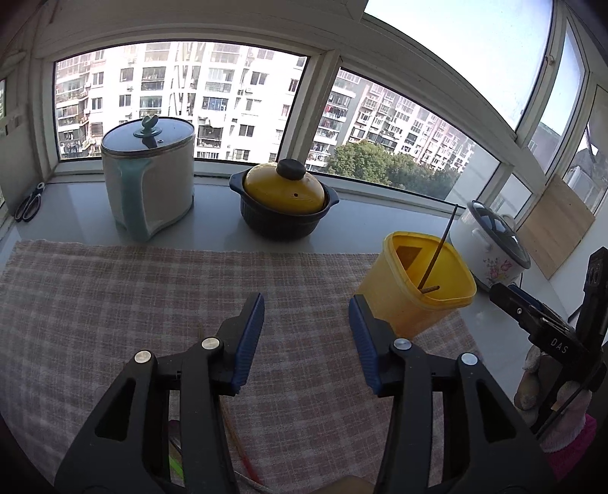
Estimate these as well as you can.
Query: Say the depth of point (338, 420). Report lengths in inches.
Result: 8.7
Query: Give me the direct distance from point (338, 420) to point (117, 138). Report lengths in inches.
Result: 19.6
Query: please estimate depth for point (213, 95)
Report lengths in inches.
Result: 15.8
Query: point (265, 129) or point (160, 311) nearer to camera
Result: point (160, 311)
Query: Given 1 in, is point (191, 387) nearer the camera than that? Return a boolean.
Result: False
Query: In this picture, how far from the camera is point (117, 138)? Report lengths in inches.
Result: 9.8
